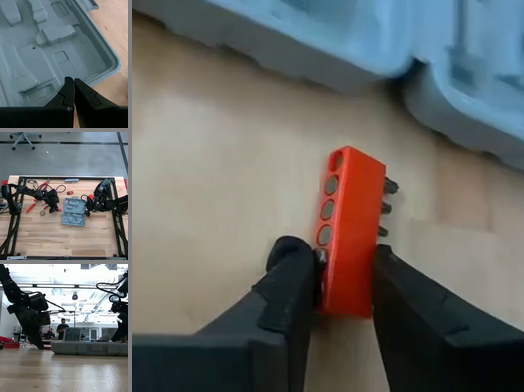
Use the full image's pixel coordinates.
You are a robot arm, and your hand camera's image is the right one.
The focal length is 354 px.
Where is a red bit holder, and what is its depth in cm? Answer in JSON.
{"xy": [351, 218], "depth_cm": 10.0}
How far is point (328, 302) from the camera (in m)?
0.091
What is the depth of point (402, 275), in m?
0.082
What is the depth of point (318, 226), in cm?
10.2
